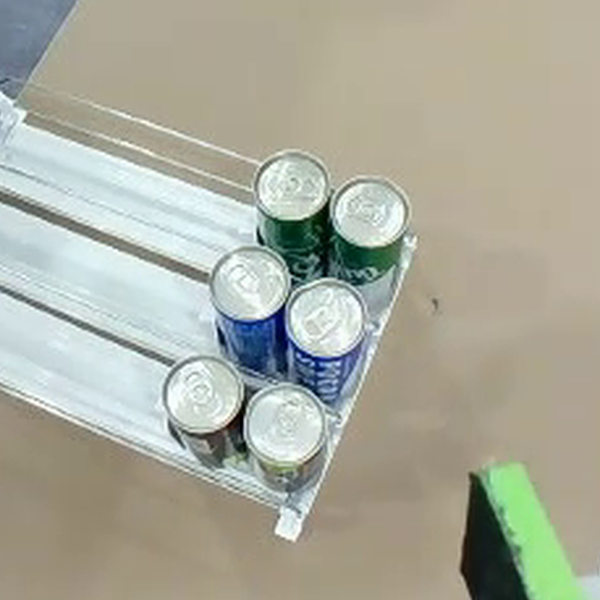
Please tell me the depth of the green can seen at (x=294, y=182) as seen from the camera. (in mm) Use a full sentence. The estimated depth of the green can seen at (x=294, y=182) from the camera is 620 millimeters.
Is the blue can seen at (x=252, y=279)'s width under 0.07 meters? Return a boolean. true
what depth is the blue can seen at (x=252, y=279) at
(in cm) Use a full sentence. The range from the camera to the blue can seen at (x=252, y=279) is 59.0 centimeters.
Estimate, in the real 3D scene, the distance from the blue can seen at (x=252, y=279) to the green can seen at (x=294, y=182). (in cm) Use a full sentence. In the real scene, the blue can seen at (x=252, y=279) and the green can seen at (x=294, y=182) are separated by 7.4 centimeters, point to point.
